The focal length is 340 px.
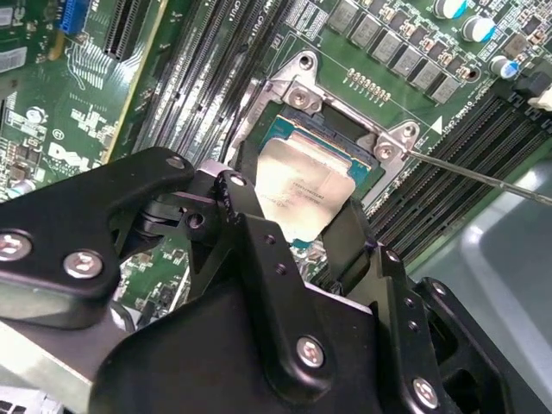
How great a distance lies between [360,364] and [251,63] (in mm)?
119

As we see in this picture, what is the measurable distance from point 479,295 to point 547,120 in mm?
82

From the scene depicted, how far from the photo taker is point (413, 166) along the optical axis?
0.543 ft

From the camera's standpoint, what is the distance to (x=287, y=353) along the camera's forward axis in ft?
0.193

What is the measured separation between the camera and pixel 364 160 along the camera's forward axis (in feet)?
0.483

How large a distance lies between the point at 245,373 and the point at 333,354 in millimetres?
17

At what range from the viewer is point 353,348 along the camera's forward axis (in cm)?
7.7

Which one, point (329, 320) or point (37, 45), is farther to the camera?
point (37, 45)

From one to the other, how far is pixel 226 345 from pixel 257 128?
112mm

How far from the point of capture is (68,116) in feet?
0.516

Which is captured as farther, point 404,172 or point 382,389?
point 404,172

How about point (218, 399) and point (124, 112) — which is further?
point (124, 112)

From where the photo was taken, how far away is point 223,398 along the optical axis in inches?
2.15

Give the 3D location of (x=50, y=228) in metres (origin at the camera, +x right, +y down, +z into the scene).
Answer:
(-0.041, 0.004, 0.063)

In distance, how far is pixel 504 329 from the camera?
0.144m

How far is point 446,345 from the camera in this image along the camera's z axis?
0.329 feet

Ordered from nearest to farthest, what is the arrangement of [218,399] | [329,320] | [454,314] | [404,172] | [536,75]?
[218,399]
[329,320]
[454,314]
[536,75]
[404,172]

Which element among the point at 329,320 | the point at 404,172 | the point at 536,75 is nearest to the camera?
the point at 329,320

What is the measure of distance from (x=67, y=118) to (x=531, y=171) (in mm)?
224

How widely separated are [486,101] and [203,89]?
0.122m

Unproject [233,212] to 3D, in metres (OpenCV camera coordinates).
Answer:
(-0.012, 0.002, 0.096)

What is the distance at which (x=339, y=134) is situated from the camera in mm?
156

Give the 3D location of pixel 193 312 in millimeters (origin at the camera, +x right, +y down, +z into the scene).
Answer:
(-16, 21, 66)
